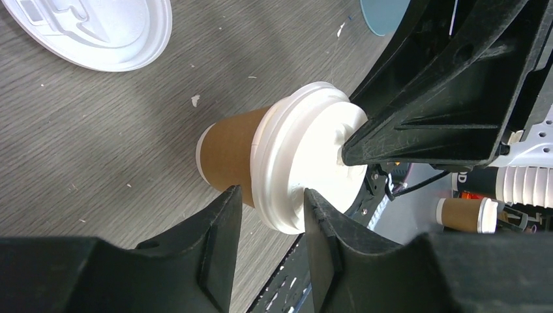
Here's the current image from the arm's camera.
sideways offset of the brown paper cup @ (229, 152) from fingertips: Left: 0.028 m.
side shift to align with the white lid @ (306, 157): Right: 0.018 m.
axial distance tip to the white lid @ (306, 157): 0.010 m.
